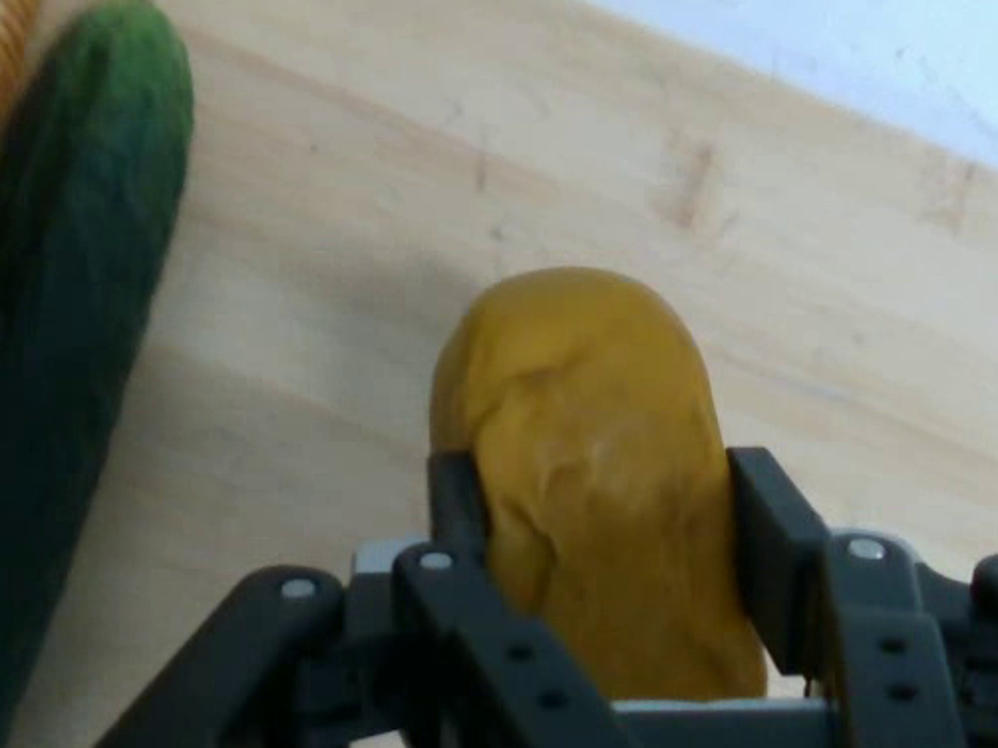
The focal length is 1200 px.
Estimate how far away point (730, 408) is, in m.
0.284
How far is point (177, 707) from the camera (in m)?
0.118
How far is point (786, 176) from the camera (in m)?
0.295
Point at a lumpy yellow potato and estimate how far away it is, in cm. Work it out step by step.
Location: (605, 478)
Edges: (490, 512), (728, 468)
Size in pixels = √((728 − 490)² + (512 − 468)²) = 242 px
Actual size ≈ 3.8 cm
Distance = focal length × actual size / size in pixels = 1200 × 3.8 / 242 = 18.8 cm
